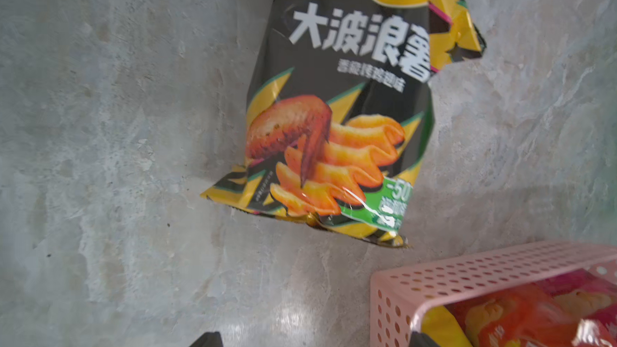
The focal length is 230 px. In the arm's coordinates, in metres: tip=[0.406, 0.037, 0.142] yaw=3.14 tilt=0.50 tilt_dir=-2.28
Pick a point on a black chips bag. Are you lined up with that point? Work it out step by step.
Black chips bag: pixel (335, 134)
Going straight down, the gripper lands at: (269, 252)
Gap right in the image ~ 0.030 m
Gap up in the image ~ 0.087 m
Image right, in the arm's axes = (cos(yaw), sin(yaw)) = (cos(3.14), sin(3.14)) = (-1.000, 0.002)
Image up, in the arm's axes = (-sin(yaw), cos(yaw)) = (-0.002, -1.000)
Move = gap right * image right + gap up * image up = 0.030 * (-1.000, 0.002) + 0.087 * (-0.002, -1.000) = (-0.030, -0.087) m
Goal = tip + move = (0.406, 0.037) + (-0.030, -0.087) = (0.376, -0.050) m
Length of the move = sqrt((-0.030)**2 + (-0.087)**2) = 0.092 m
Lined up (within 0.02 m)? 0.092 >= 0.02, so no
